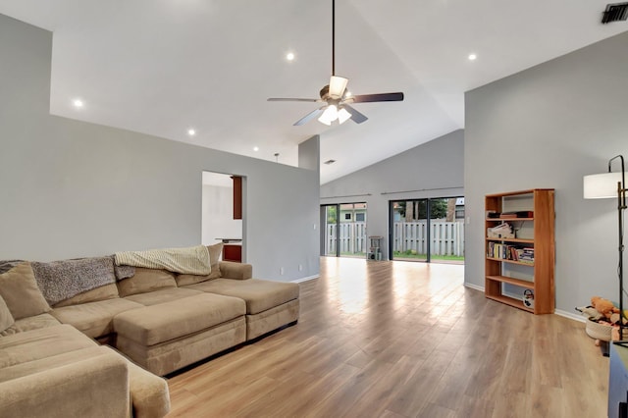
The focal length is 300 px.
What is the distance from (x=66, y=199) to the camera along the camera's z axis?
3.08 meters

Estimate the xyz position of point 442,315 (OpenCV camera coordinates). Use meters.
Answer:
(1.65, 1.38, 3.88)

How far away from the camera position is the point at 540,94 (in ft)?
14.1

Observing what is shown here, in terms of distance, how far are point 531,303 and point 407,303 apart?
1619 mm

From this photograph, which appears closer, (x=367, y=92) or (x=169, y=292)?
(x=169, y=292)

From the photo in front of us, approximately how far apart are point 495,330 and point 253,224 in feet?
12.2

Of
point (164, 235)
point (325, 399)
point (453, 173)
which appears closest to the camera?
point (325, 399)

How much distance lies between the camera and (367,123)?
21.1ft

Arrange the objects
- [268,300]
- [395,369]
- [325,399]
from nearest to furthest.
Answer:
[325,399] < [395,369] < [268,300]

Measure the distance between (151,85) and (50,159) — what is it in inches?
57.8

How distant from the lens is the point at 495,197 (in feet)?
16.3

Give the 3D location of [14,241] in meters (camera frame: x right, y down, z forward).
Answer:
(-2.76, 0.30, 2.77)

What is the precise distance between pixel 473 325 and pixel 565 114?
304 cm

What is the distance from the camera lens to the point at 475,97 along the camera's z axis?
532 cm

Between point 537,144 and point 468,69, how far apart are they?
154 cm

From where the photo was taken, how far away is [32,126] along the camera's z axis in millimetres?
2893

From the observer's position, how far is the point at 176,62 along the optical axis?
11.7 ft

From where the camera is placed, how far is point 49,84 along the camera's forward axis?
3.01 metres

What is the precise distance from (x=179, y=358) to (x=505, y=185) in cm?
501

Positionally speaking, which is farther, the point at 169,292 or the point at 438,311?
the point at 438,311

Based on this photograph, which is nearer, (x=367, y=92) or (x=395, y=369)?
(x=395, y=369)

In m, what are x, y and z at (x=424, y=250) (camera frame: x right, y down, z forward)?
(3.25, 1.23, 8.85)

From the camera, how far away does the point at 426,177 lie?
8.56 metres
